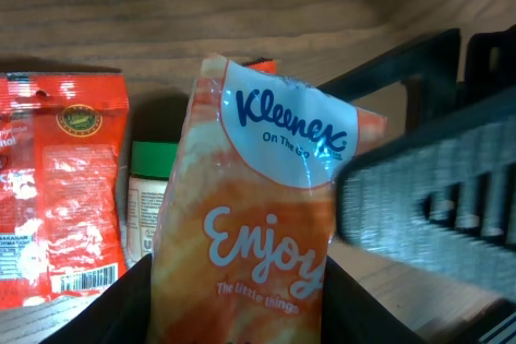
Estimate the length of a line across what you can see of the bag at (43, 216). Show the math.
Physical size ≈ 15.4 cm
Edge pixels: (28, 74), (52, 298)
Size in pixels = √((52 - 28)² + (298 - 74)²) = 225 px
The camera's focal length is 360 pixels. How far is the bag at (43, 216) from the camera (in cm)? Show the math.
Depth = focal length · physical size / size in pixels = 360 · 15.4 / 225 = 24.6 cm
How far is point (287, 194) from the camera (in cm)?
8.0
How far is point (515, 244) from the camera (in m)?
0.068
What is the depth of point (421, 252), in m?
0.069
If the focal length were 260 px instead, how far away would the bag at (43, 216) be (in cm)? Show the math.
Depth = focal length · physical size / size in pixels = 260 · 15.4 / 225 = 17.8 cm
